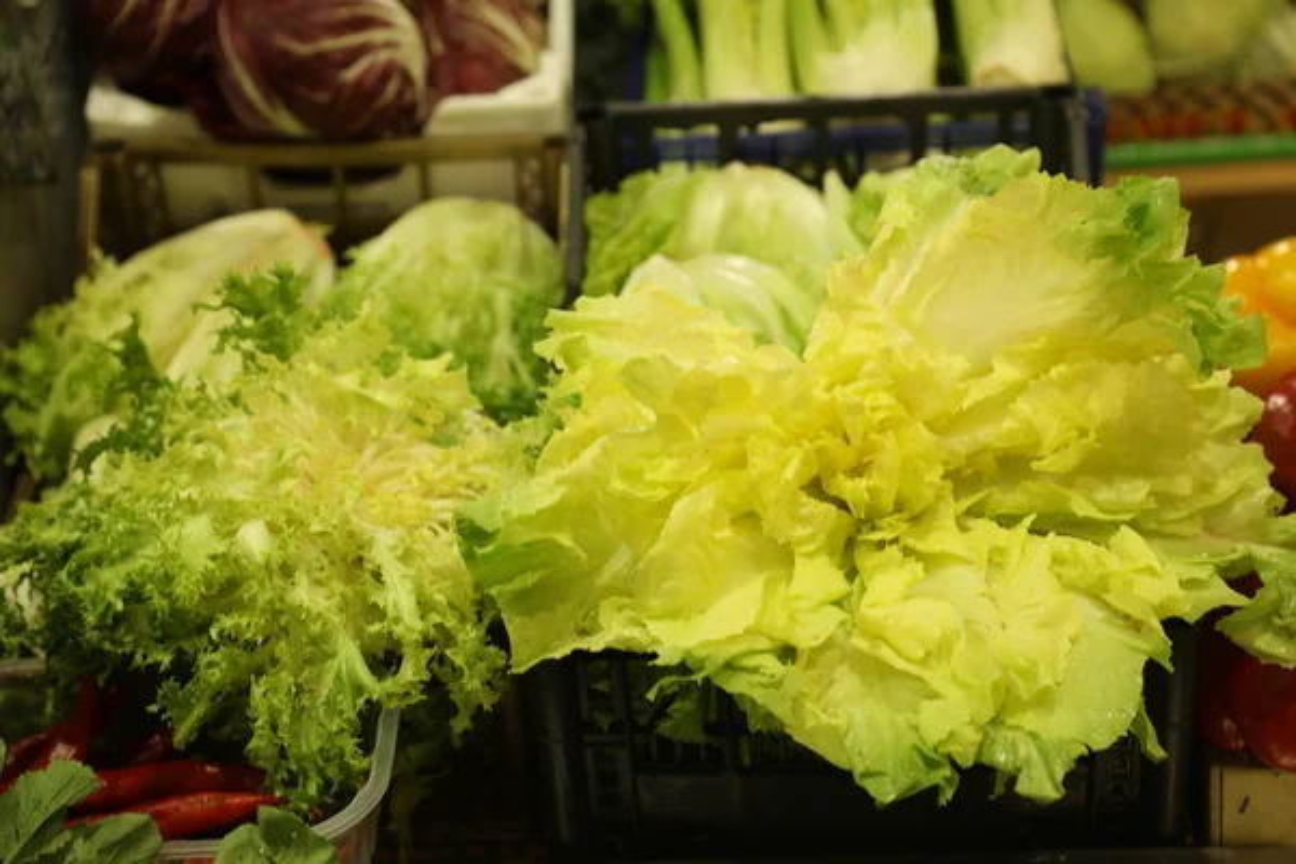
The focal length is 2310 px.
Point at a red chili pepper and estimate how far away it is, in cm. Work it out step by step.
Pixel: (197, 813)
Opposite edges: (70, 824), (281, 802)
Span in pixels = √((281 - 70)² + (824 - 802)²) = 212 px
Real span ≈ 10.4 cm
Distance = focal length · real span / span in pixels = 2310 · 10.4 / 212 = 113.3 cm
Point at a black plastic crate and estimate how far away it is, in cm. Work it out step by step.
Pixel: (828, 139)
Opposite edges: (573, 165), (1104, 113)
Span in pixels = √((1104 - 573)² + (165 - 113)²) = 534 px
Real span ≈ 36.6 cm
Distance = focal length · real span / span in pixels = 2310 · 36.6 / 534 = 158.3 cm
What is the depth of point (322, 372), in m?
1.229
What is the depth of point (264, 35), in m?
1.561
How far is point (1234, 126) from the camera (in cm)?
188.7
